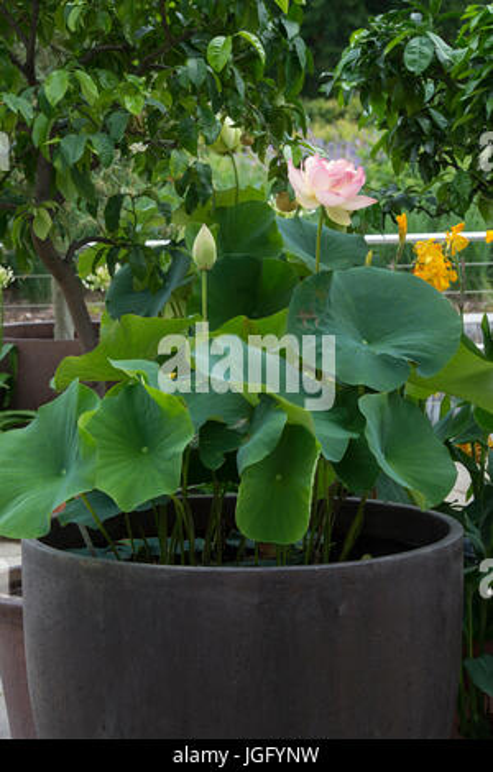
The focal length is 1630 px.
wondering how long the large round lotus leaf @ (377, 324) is I make the large round lotus leaf @ (377, 324) about 1.0ft.
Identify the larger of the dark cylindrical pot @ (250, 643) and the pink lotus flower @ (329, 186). The dark cylindrical pot is bigger in reality.
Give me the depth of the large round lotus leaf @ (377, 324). Somewhere near 9.7ft.
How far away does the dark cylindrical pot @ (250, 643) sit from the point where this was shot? Its depth is about 8.7ft.
